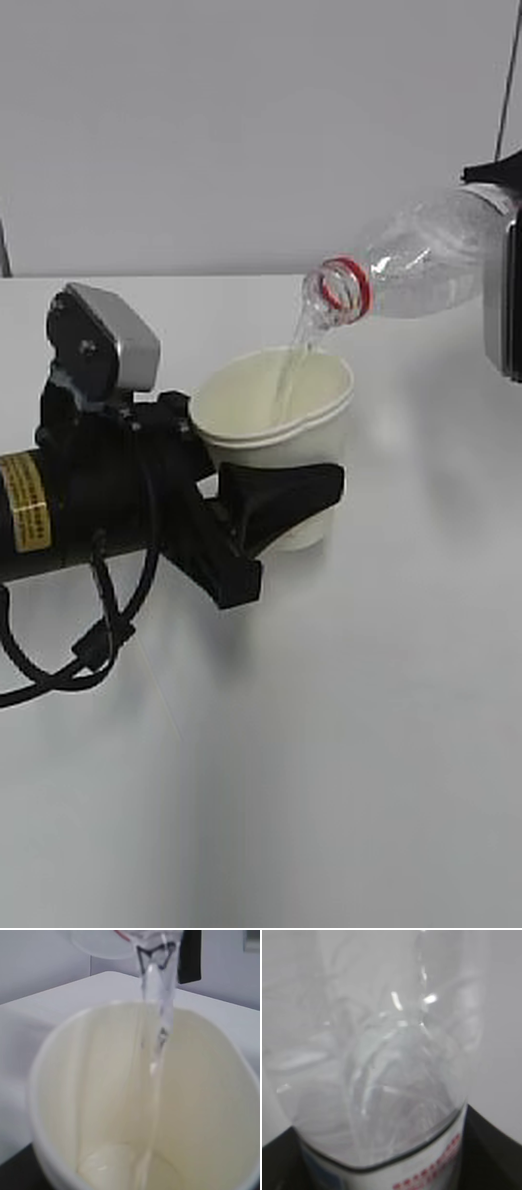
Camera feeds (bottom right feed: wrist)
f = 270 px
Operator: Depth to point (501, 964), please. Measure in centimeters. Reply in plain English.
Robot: Seen from the camera, point (501, 964) lies at a depth of 30.9 centimeters.
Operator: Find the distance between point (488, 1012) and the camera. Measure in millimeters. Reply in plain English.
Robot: The z-distance from the camera to point (488, 1012) is 309 millimeters.
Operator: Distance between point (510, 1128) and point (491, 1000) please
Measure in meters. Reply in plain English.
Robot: The distance of point (510, 1128) from point (491, 1000) is about 0.145 meters.
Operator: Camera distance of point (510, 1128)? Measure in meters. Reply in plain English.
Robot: The depth of point (510, 1128) is 0.294 meters.
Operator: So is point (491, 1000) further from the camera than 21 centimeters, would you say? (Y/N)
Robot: Y
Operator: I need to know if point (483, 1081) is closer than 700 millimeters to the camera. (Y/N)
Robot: Y
